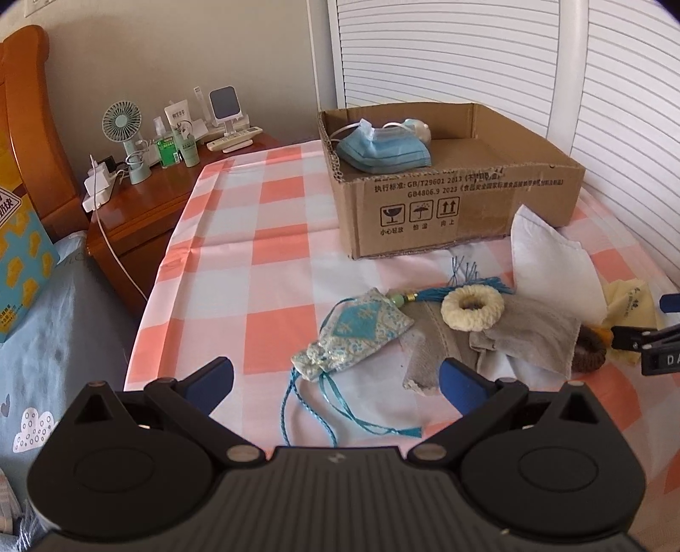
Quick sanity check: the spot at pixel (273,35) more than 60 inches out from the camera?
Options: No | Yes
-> No
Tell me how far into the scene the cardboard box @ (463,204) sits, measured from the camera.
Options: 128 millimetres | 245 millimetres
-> 245 millimetres
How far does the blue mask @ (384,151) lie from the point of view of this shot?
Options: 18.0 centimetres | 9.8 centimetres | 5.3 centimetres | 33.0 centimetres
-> 33.0 centimetres
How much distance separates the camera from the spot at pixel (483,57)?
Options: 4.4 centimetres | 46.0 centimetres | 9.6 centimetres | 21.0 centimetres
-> 46.0 centimetres
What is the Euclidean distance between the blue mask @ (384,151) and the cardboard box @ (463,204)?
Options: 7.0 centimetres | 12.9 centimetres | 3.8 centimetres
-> 12.9 centimetres
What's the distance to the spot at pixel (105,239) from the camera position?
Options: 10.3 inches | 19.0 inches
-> 19.0 inches
